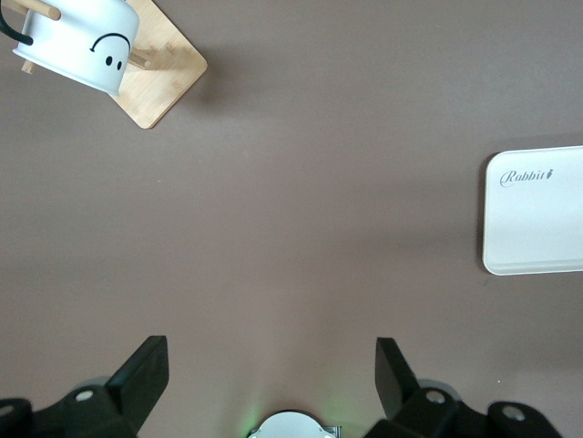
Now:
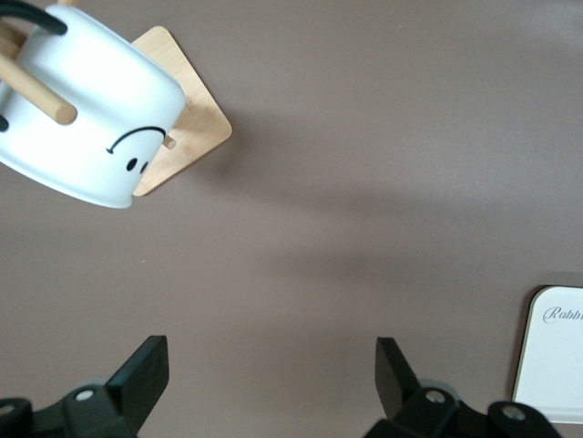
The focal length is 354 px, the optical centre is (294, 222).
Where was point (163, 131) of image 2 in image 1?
[126, 39]
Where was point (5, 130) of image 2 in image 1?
[31, 44]
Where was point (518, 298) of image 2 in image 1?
[474, 169]
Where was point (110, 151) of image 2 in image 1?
[92, 49]
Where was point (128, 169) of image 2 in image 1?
[107, 64]
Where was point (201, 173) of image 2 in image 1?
[191, 103]
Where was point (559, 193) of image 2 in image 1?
[498, 67]
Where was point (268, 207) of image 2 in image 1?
[245, 121]
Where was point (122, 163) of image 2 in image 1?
[102, 59]
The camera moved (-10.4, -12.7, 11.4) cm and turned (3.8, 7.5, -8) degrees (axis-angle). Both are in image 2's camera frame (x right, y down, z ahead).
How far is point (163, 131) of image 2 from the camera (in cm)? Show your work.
Same point in image 1: (126, 39)
Lens distortion: small
Corrected for the turn = (126, 39) rotated by (-3.8, -7.5, 8) degrees = (100, 31)
Disparity in y = 31 - 131 = -100 px
Pixels from centre = 31 - 222 = -191 px
Depth = (focal length × move down - pixels from centre × move ahead) / disparity = (354 × (-12.7) - (-191) × 11.4) / (-100) = (-4495.8 - (-2177.4)) / (-100) = -2318.4 / (-100) = 23.2 cm
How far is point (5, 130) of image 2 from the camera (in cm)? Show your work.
Same point in image 1: (31, 44)
Lens distortion: small
Corrected for the turn = (31, 44) rotated by (-3.8, -7.5, 8) degrees = (-8, 15)
Disparity in y = 15 - 130 = -115 px
Pixels from centre = 15 - 222 = -207 px
Depth = (focal length × move down - pixels from centre × move ahead) / disparity = (354 × (-12.7) - (-207) × 11.4) / (-115) = (-4495.8 - (-2359.8)) / (-115) = -2136 / (-115) = 18.6 cm
